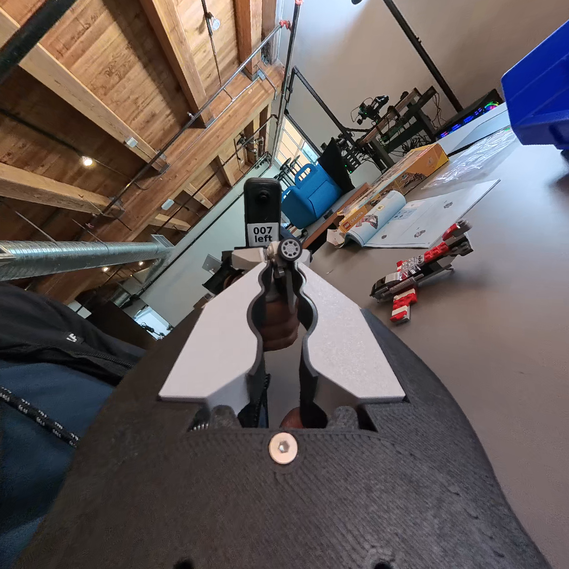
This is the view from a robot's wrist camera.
- camera depth of the open instruction booklet at (415, 221): 0.400 m
- the point at (261, 75) camera distance: 4.331 m
- the point at (118, 27) distance from viewpoint: 2.424 m
- nearest pick (the point at (481, 331), the point at (202, 163)): The point at (481, 331)
- viewer distance to the point at (472, 329): 0.181 m
- farther of the point at (539, 538) and the point at (53, 459): The point at (53, 459)
